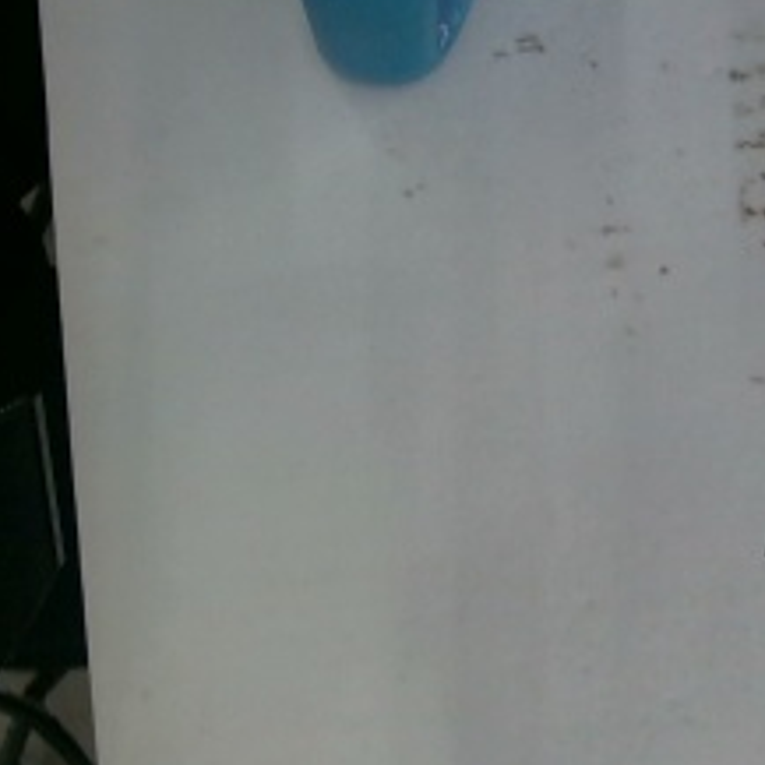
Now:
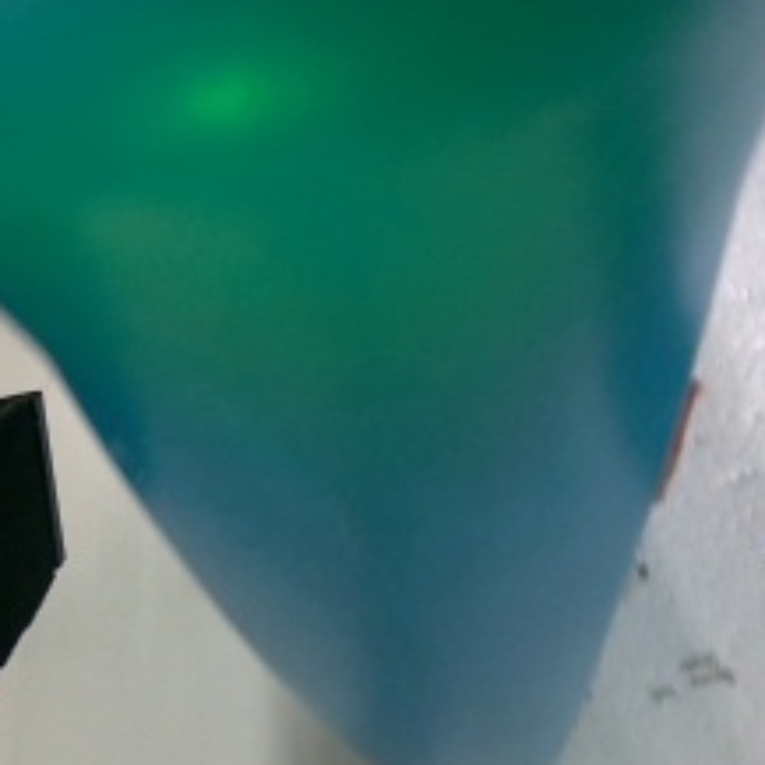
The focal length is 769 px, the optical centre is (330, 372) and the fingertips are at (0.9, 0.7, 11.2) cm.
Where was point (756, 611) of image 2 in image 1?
[569, 14]
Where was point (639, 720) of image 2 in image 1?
[483, 67]
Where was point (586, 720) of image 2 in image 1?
[454, 64]
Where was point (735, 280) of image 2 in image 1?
out of view
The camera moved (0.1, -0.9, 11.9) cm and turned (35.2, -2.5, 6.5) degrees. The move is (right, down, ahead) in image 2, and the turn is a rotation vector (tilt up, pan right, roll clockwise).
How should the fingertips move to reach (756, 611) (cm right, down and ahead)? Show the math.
Match in image 1: (569, 14)
Lens distortion: small
With the camera's turn undone = (569, 14) rotated by (-35.2, 2.5, -6.5) degrees = (571, 484)
Disparity in x = 571 - 756 = -185 px
Pixels from centre = 571 - 330 = 241 px
Depth = (focal length * move right - pixels from centre * move ahead) / disparity = (769 * 0.1 - 241 * 11.9) / (-185) = (76.9 - 2867.9) / (-185) = -2791 / (-185) = 15.1 cm
Right of the camera = (x - centre x) * depth / focal length = (756 - 330) * 15.1 / 769 = 8.4 cm
Down from the camera = (y - centre y) * depth / focal length = (611 - 372) * 15.1 / 769 = 4.7 cm
From the fingertips = (right, down, depth) - fingertips = (8.4, 4.7, 15.1) - (0.9, 0.7, 11.2) = (7.5, 4.0, 3.9) cm
Is that point where the fingertips would close? no
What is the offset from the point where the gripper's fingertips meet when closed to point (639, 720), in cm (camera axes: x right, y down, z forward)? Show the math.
Match in image 1: (483, 67)
Lens distortion: small
With the camera's turn undone = (483, 67) rotated by (-35.2, 2.5, -6.5) degrees = (503, 539)
Disparity in y = 539 - 720 = -181 px
Pixels from centre = 539 - 372 = 167 px
Depth = (focal length * move down - pixels from centre * move ahead) / disparity = (769 * (-0.9) - 167 * 11.9) / (-181) = (-692.1 - 1987.3) / (-181) = -2679.4 / (-181) = 14.8 cm
Right of the camera = (x - centre x) * depth / focal length = (639 - 330) * 14.8 / 769 = 5.9 cm
Down from the camera = (y - centre y) * depth / focal length = (720 - 372) * 14.8 / 769 = 6.7 cm
From the fingertips = (right, down, depth) - fingertips = (5.9, 6.7, 14.8) - (0.9, 0.7, 11.2) = (5.0, 6.0, 3.6) cm
Is that point where the fingertips would close? no
